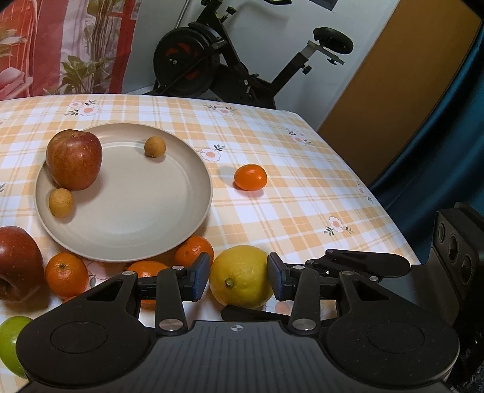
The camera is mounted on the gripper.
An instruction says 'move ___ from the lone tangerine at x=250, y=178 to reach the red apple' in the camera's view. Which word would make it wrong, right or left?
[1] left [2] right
[2] right
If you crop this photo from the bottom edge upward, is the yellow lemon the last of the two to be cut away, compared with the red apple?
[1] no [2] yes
[1] no
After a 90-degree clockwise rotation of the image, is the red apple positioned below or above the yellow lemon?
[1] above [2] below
[1] above
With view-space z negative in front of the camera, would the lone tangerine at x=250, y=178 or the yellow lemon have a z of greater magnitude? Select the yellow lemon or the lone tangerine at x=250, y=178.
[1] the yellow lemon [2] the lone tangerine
[2] the lone tangerine
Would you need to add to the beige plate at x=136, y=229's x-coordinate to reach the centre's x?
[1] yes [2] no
[1] yes
